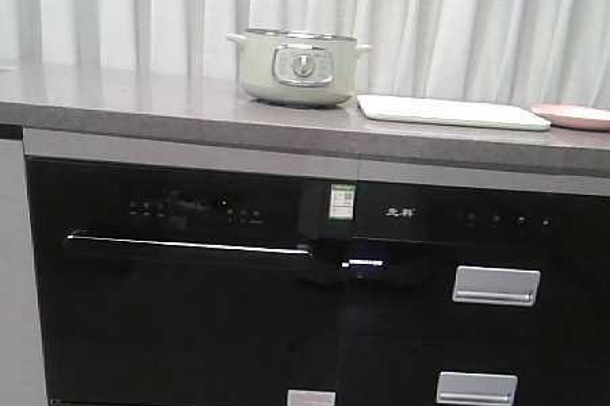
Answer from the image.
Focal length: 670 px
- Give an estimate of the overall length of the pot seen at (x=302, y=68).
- It measures roughly 23.5 centimeters.
